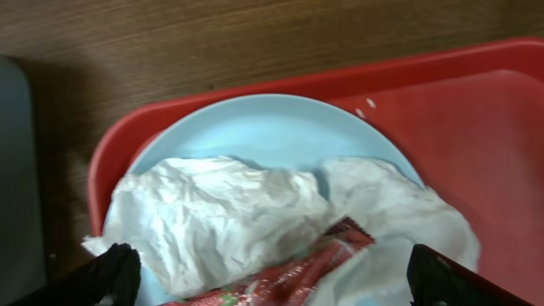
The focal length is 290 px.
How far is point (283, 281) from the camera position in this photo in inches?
5.28

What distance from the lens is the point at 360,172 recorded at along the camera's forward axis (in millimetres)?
158

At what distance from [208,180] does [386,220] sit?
0.098 m

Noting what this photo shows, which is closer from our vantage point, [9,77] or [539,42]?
[539,42]

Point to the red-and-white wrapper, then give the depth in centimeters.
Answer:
(283, 282), 13.4 centimeters

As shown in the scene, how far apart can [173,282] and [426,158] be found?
0.529 feet

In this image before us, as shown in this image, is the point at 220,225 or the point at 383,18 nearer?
the point at 220,225

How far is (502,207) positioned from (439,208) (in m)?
0.061

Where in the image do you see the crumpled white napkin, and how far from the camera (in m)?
[211, 218], 0.163 m

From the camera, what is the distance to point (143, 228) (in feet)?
0.534

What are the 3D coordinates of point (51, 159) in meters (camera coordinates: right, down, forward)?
(-0.144, 0.004, 0.190)

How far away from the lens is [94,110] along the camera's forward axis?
19.1 cm

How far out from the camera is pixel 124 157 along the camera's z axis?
17.8cm

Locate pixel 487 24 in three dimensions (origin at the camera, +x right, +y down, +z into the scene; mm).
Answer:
(136, -81, 182)

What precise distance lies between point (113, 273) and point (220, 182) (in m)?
0.089

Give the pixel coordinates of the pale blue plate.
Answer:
[255,129]

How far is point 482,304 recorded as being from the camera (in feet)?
0.200

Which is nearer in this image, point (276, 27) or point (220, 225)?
point (220, 225)

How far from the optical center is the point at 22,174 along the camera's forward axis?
0.592 feet

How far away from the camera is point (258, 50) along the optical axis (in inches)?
7.39
